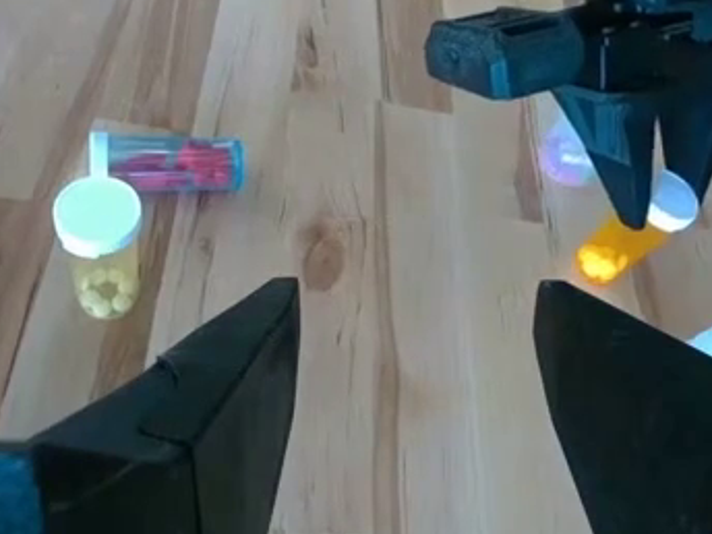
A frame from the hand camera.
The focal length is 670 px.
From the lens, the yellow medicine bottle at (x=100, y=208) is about 21.6 centimetres away.
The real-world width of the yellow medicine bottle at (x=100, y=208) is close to 2.3 centimetres.
